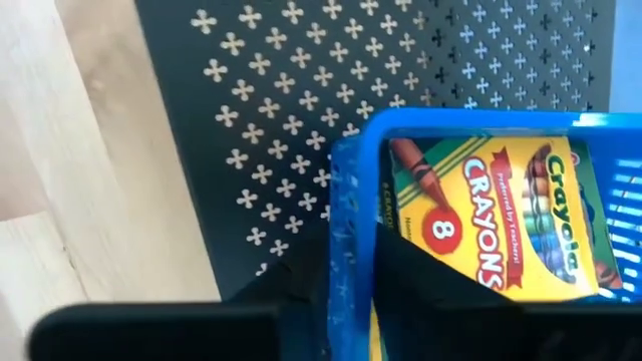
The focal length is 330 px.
does the spot at (196, 279) exceed 10 cm in distance from the camera
A) Yes
B) No
Answer:
A
Give the depth of the spot at (187, 173) relative to the camera.
A) 22.8 cm
B) 11.7 cm
Answer:
B
How distant is the spot at (187, 173) from the spot at (509, 218)?
A) 12.5 cm
B) 23.0 cm
Answer:
A
Give the depth of the spot at (509, 218) relative to the camera.
A) 4.4 cm
B) 7.5 cm
C) 12.9 cm
Answer:
C
Is it the case that the spot at (94, 173) lies farther from the camera than the spot at (356, 75)?
A) No
B) Yes
Answer:
B
In this photo, does the spot at (199, 169) lie less than 5 cm from the point the shot was taken from?
A) No
B) Yes
Answer:
A
